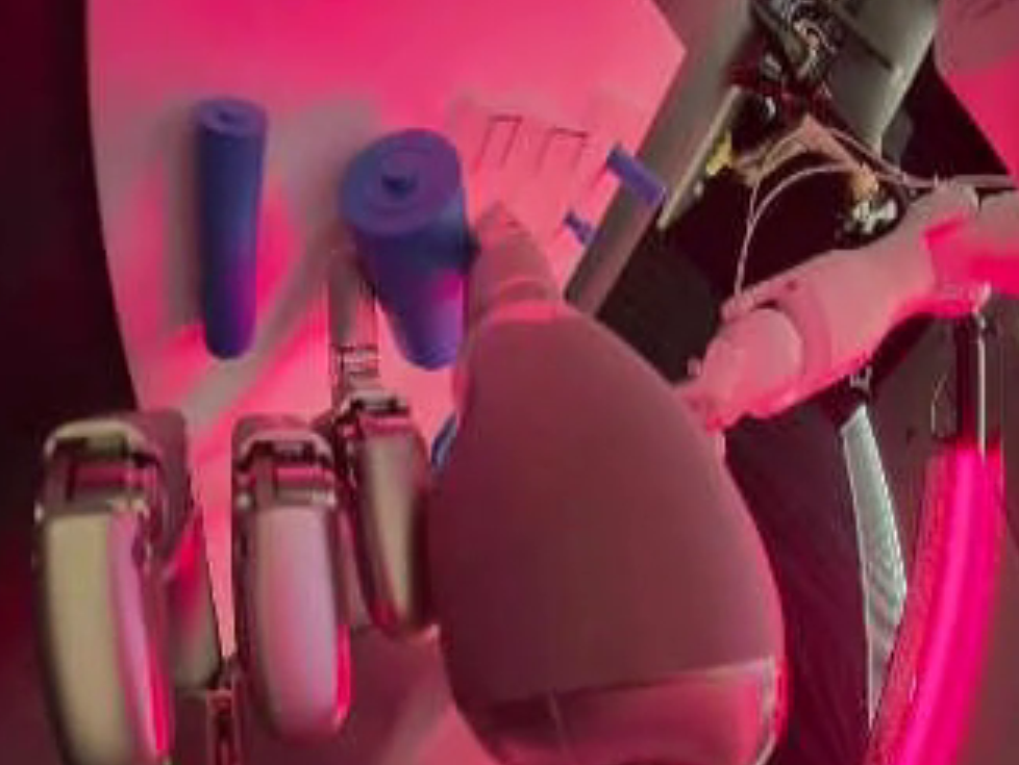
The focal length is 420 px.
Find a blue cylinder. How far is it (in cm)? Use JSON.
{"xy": [223, 132], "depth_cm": 6.5}
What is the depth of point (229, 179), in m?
0.070
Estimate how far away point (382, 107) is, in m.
0.108
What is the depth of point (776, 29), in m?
0.430
